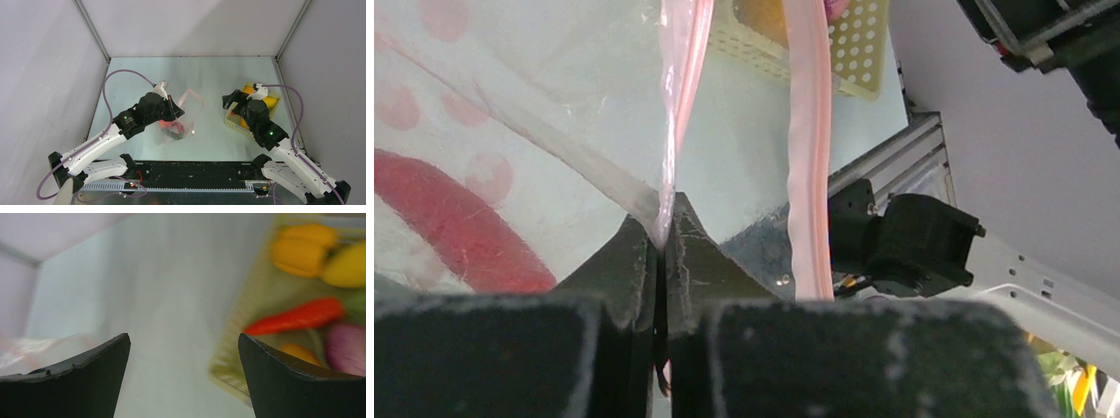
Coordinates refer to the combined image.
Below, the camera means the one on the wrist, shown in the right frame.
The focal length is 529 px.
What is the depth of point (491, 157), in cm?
35.5
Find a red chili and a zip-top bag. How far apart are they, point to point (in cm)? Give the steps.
Red chili: pixel (440, 209), depth ≈ 33.2 cm
Zip-top bag: pixel (453, 27), depth ≈ 34.0 cm
Offset across the image ≈ 11.7 cm
Depth offset = 34.0 − 33.2 = 0.8 cm
Total distance = √(offset across the image² + depth offset²) = √(11.7² + 0.8²) = 11.7 cm
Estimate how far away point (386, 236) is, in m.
0.312
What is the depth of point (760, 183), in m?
0.517
